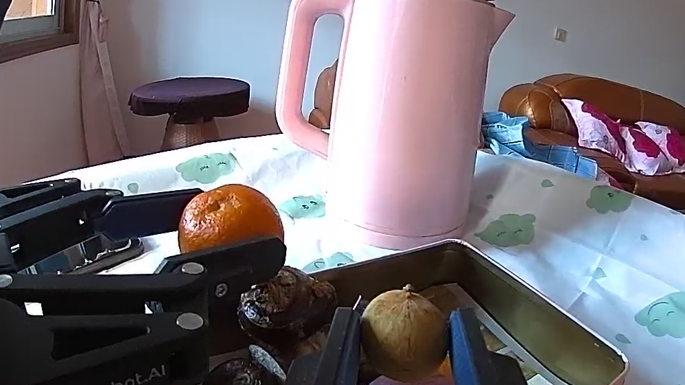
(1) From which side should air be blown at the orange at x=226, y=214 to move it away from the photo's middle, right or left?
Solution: right
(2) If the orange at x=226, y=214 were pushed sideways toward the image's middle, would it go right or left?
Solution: right
